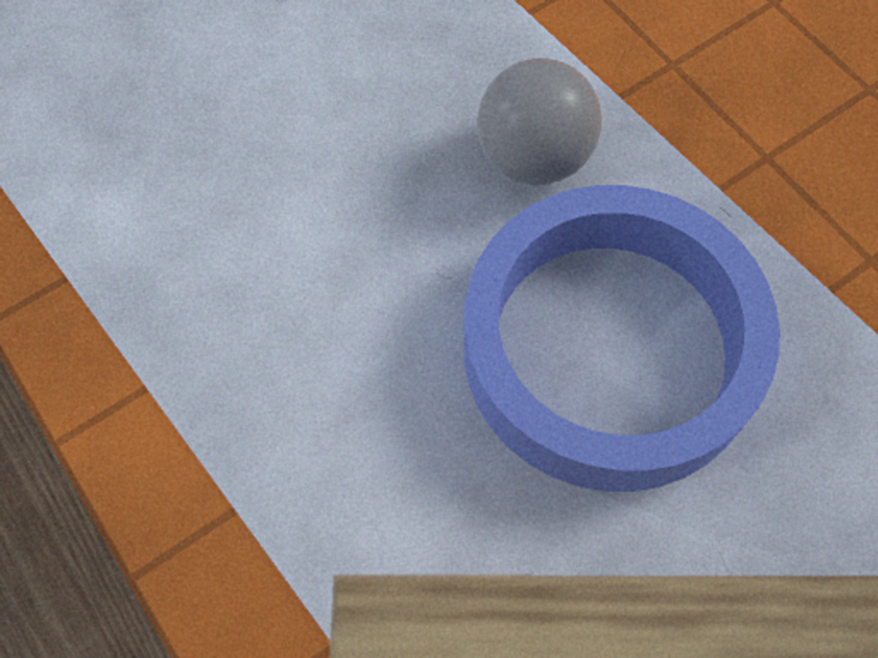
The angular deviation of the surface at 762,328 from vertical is 90°.
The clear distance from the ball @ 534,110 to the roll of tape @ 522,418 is 9 millimetres.
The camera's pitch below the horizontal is 66°.
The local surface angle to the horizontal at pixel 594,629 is 0°.
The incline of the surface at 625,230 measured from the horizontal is 90°.
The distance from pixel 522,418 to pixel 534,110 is 101 millimetres.
